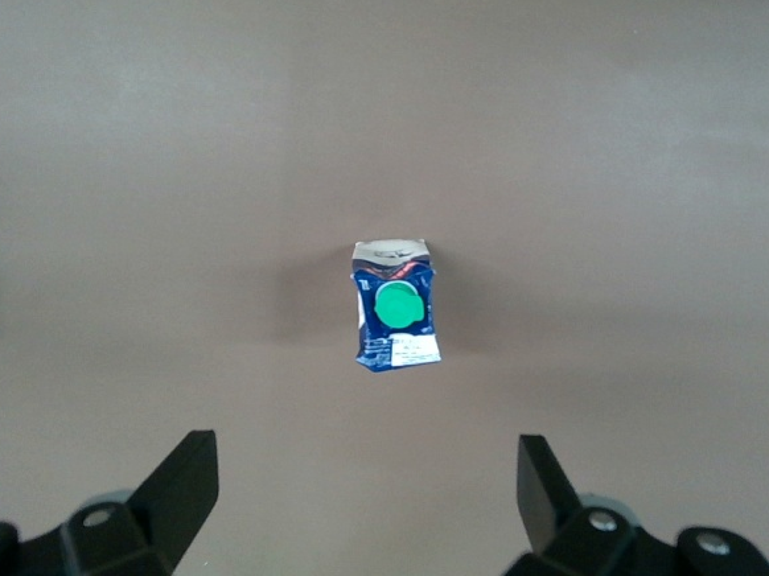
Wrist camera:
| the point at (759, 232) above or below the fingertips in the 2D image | above |
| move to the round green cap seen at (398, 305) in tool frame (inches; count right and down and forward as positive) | 0.3, -0.1, 8.5 |
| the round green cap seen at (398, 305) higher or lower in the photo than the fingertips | higher |
